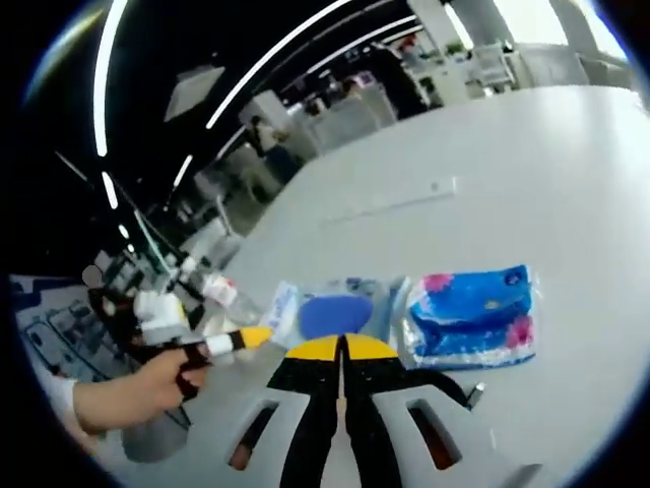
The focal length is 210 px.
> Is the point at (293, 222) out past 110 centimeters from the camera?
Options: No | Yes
No
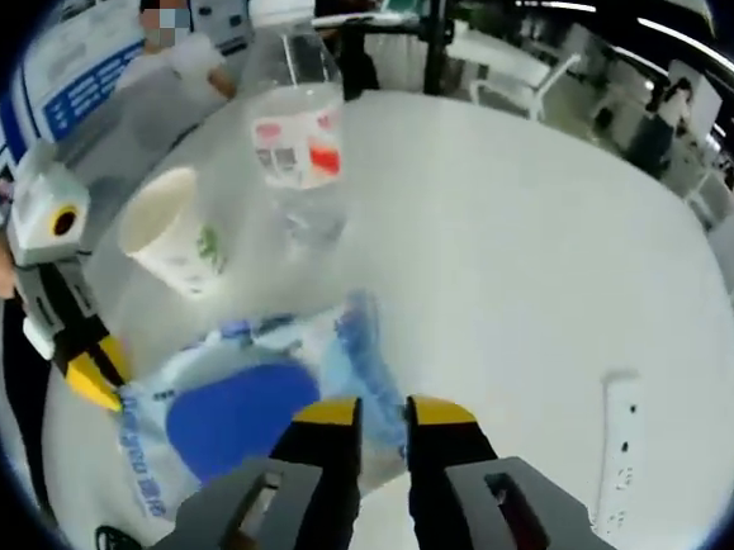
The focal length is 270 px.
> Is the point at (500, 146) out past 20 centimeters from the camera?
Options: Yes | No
Yes
